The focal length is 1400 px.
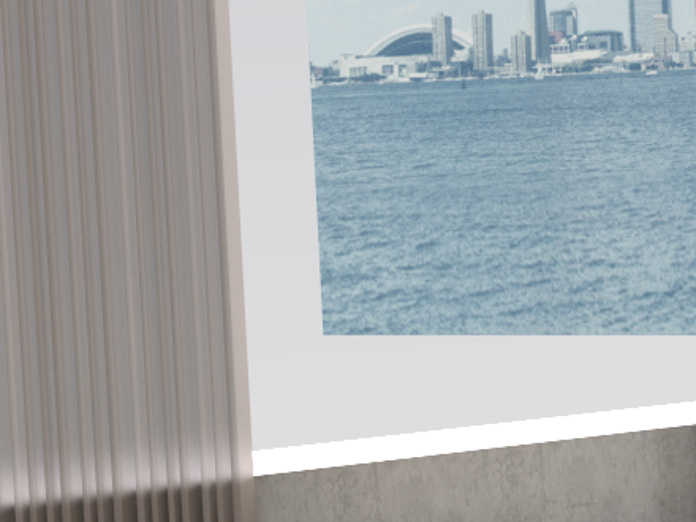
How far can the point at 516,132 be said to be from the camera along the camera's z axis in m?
32.1

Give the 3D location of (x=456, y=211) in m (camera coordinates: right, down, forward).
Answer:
(2.54, -1.17, 32.88)

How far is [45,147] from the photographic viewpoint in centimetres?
251

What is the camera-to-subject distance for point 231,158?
2.59 metres

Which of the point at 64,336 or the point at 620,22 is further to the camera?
the point at 620,22

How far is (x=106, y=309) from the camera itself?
8.39 feet

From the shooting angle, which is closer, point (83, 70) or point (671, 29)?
point (83, 70)

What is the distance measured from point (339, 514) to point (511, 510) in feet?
1.13

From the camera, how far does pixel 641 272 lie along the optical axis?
31555mm

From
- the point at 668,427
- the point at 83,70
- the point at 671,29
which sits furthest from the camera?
the point at 671,29

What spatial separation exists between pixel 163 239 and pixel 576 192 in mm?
29806

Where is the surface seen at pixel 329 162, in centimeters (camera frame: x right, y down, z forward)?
(-43, -238, 3382)

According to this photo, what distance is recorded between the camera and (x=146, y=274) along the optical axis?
2.56 metres

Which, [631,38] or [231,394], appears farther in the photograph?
[631,38]

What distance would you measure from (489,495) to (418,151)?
30399 millimetres

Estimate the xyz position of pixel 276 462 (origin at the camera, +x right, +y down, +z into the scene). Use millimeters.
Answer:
(-136, 388, 2798)

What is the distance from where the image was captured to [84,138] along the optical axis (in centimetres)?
252

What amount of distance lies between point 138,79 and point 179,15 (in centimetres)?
14

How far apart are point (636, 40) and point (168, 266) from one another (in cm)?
2949

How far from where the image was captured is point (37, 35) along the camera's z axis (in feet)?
8.15

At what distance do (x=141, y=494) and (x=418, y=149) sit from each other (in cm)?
3063

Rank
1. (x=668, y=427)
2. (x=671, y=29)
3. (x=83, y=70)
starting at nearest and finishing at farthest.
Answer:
1. (x=83, y=70)
2. (x=668, y=427)
3. (x=671, y=29)

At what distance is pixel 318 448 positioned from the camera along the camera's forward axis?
9.46 feet
